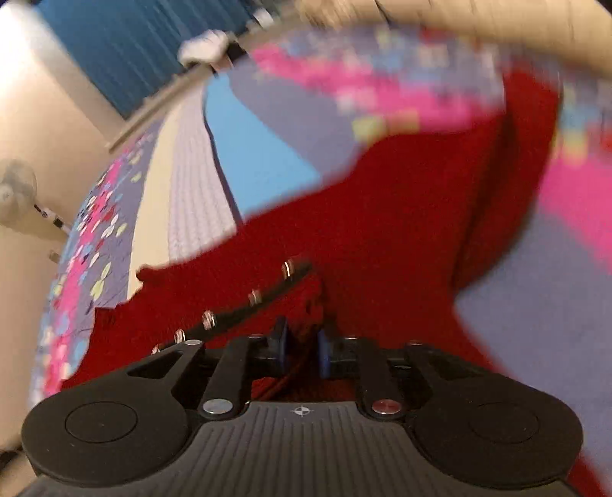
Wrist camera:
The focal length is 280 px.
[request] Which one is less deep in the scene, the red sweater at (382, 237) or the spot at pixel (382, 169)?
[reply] The red sweater at (382, 237)
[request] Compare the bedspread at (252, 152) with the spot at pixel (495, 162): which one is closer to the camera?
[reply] The spot at pixel (495, 162)
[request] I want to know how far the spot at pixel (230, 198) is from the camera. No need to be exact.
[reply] Roughly 35 cm
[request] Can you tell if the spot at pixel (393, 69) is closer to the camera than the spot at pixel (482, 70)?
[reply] No
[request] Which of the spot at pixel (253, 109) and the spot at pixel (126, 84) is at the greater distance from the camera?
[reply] The spot at pixel (126, 84)
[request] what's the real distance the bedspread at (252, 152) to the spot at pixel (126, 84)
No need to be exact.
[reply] Roughly 222 cm
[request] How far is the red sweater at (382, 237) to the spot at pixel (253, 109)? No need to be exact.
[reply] Roughly 48 cm
